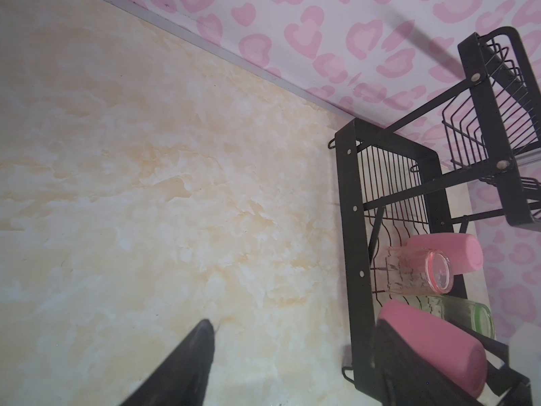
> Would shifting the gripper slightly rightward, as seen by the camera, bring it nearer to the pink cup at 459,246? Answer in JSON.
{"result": "yes"}
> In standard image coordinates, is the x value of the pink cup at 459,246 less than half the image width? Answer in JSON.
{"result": "no"}
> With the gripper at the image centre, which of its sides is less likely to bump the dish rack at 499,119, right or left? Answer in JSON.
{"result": "left"}
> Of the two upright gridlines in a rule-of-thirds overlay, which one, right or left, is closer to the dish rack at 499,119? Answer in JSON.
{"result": "right"}
